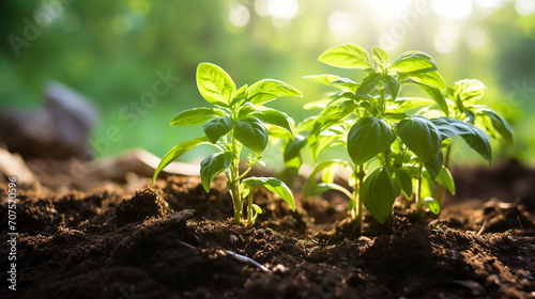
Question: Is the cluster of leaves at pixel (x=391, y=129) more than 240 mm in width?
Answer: No.

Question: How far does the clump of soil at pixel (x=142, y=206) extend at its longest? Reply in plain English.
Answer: About 40 mm.

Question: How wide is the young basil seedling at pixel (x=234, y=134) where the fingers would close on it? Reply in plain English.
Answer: That'd be about 119 mm.

